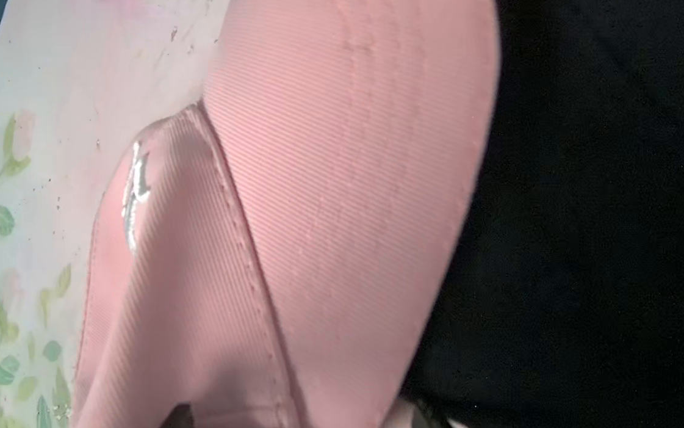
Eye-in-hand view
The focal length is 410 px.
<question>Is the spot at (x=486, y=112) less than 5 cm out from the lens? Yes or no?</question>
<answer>no</answer>
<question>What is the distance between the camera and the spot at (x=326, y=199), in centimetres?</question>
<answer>9.4</answer>
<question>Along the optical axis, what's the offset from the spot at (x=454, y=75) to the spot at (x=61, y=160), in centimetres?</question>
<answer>22.6</answer>
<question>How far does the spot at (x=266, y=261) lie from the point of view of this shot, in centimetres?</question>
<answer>9.8</answer>
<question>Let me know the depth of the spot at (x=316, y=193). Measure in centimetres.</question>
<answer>9.4</answer>
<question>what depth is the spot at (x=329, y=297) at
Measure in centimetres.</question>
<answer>9.4</answer>
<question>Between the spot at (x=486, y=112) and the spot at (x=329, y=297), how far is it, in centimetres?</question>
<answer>4.9</answer>
